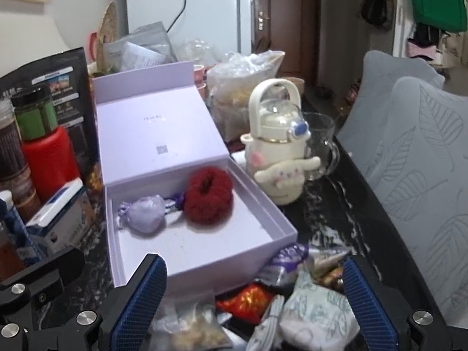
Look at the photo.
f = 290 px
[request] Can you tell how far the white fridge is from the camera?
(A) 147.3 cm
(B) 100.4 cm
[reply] B
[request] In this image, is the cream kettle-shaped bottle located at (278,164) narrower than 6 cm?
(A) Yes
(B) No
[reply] B
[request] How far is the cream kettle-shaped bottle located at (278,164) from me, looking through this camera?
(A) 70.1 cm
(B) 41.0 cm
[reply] B
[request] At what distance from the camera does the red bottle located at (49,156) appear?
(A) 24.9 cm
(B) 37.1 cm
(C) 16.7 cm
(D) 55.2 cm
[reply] B
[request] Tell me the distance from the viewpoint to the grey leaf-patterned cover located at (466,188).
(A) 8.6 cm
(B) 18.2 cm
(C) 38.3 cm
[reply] C
